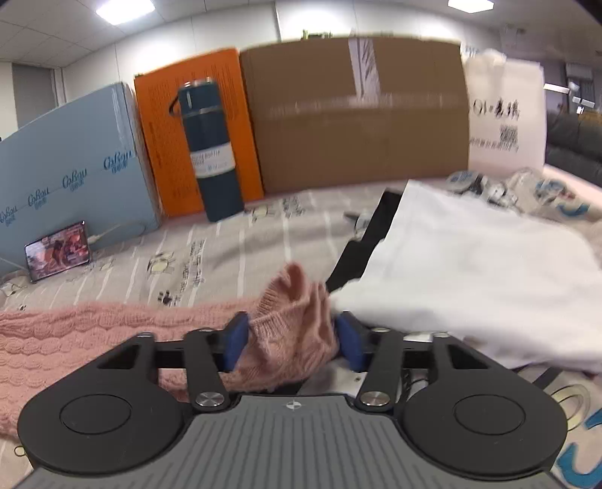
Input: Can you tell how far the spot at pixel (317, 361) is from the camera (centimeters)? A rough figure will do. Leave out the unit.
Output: 13
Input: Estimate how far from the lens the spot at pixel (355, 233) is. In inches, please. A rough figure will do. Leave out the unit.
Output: 12
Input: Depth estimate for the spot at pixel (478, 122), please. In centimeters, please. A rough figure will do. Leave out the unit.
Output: 48
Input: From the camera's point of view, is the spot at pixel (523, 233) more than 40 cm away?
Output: Nope
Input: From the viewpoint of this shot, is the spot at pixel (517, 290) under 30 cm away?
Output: Yep
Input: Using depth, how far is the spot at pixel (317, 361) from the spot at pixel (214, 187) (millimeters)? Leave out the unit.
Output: 339
